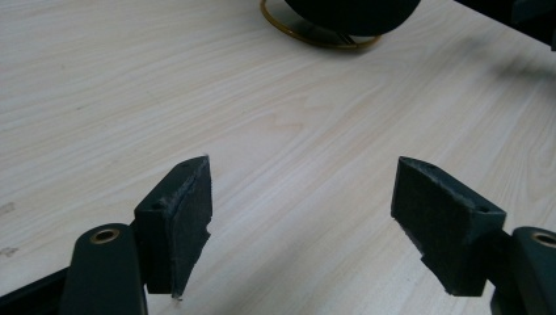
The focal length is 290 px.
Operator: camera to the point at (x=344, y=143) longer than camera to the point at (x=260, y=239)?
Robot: yes
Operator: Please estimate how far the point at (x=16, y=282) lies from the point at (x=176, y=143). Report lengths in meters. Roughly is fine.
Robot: They're about 0.11 m apart.
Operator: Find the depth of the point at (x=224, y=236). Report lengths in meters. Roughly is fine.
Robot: Somewhere near 0.17 m.
